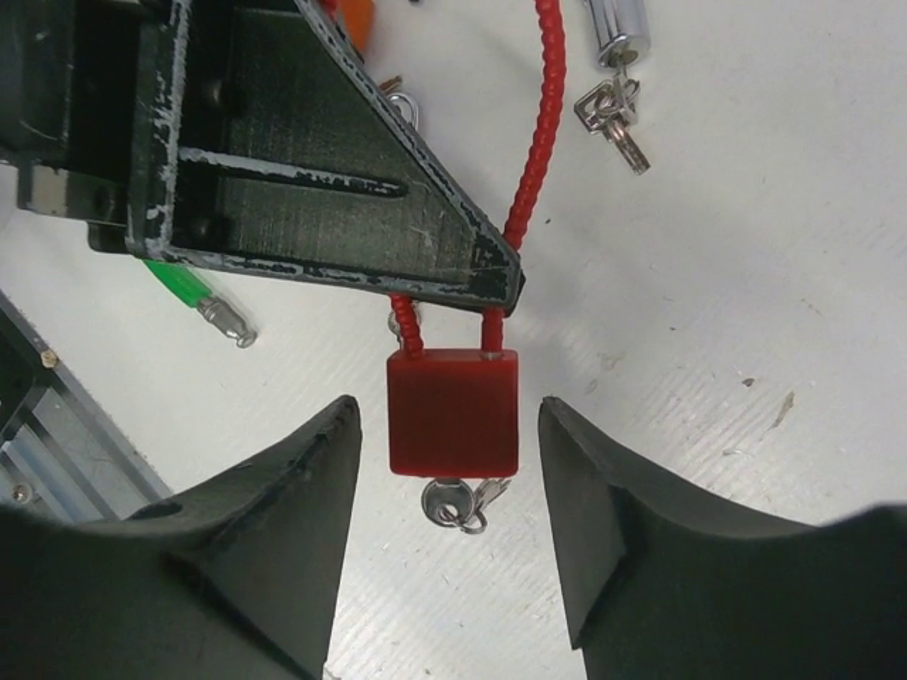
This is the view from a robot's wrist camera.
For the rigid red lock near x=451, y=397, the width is 3.2 cm.
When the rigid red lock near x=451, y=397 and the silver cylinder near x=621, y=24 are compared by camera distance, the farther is the silver cylinder.
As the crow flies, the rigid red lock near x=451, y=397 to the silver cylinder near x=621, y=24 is 16.4 cm.
